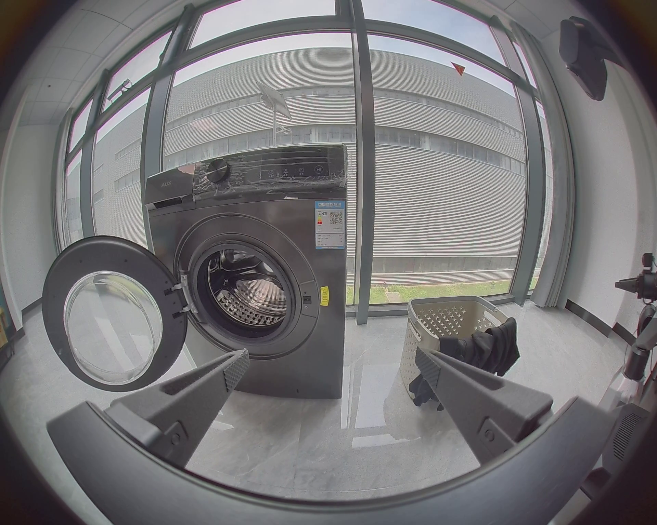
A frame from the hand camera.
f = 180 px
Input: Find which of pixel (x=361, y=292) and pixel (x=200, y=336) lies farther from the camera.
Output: pixel (x=361, y=292)
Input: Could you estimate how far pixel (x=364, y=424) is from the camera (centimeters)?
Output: 48.5 cm
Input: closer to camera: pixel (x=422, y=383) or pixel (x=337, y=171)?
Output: pixel (x=337, y=171)
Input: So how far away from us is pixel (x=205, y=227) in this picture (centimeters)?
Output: 40.0 cm
